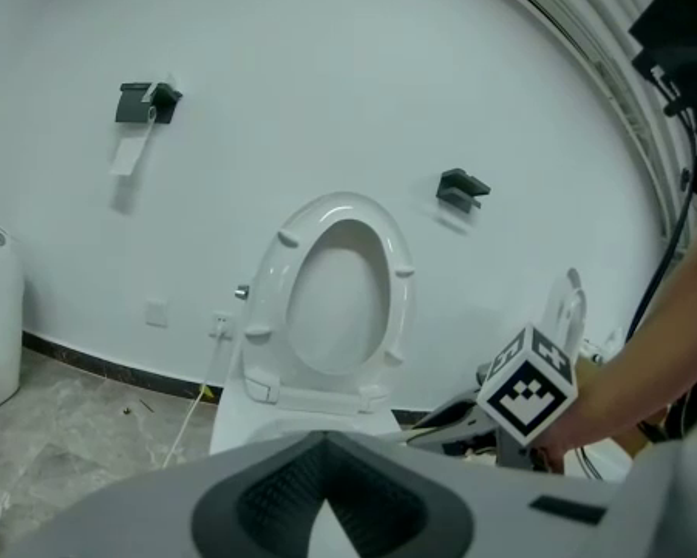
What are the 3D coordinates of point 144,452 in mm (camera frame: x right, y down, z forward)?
(-635, 517, 442)

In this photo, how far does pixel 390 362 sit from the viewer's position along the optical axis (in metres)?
0.486

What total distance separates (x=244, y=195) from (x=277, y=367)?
0.562 meters

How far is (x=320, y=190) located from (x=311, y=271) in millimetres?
386

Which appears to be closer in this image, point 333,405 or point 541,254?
point 333,405

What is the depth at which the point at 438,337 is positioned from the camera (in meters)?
0.982

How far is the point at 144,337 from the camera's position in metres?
0.673

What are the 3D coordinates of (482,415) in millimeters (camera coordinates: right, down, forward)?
(141, 133, 197)

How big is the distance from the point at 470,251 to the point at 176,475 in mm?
1085

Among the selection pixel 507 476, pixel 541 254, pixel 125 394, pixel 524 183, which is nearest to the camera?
pixel 507 476

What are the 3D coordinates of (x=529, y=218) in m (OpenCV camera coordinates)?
(0.883, -0.321, 1.012)

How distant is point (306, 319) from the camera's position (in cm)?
48.2

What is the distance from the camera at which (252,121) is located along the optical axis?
668 mm

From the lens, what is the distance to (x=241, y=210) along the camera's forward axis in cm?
70.8

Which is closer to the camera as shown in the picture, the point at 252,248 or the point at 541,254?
the point at 252,248

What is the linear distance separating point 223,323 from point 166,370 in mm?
333

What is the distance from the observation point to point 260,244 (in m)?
0.740

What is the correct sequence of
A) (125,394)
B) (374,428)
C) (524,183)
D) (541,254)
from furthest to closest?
(541,254), (524,183), (125,394), (374,428)

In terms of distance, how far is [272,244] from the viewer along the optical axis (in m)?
0.437

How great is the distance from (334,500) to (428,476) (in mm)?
54

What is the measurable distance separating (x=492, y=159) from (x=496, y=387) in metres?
1.080

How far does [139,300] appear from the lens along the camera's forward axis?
2.144 feet

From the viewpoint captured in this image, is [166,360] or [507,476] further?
[166,360]
